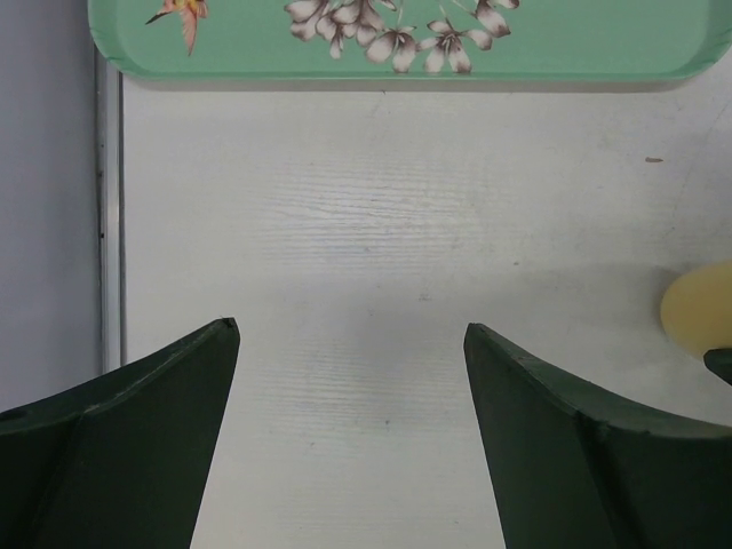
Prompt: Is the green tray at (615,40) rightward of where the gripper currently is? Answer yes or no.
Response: Yes

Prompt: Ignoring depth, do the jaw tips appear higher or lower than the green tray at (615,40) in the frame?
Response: Lower

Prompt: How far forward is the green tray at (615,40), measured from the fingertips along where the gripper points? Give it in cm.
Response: 25 cm

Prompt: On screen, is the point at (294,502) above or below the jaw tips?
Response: Below

